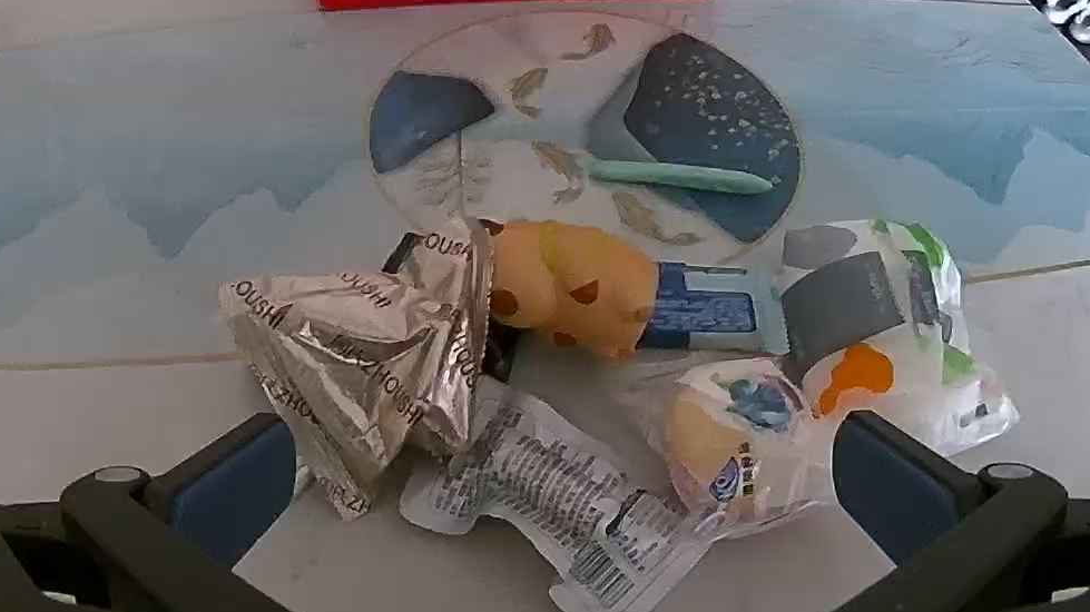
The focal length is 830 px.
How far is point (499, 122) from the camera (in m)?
0.462
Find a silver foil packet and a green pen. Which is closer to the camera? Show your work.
Silver foil packet: at (364, 361), depth ~ 27.3 cm
Green pen: at (681, 177), depth ~ 42.8 cm
Comparison: 27.3 < 42.8
Closer to the camera: silver foil packet
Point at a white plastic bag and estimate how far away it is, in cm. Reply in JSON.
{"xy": [899, 338], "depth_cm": 31.1}
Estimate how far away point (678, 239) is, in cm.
40.5
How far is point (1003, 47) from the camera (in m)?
0.574
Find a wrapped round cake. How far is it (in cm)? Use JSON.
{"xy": [737, 438], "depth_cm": 27.3}
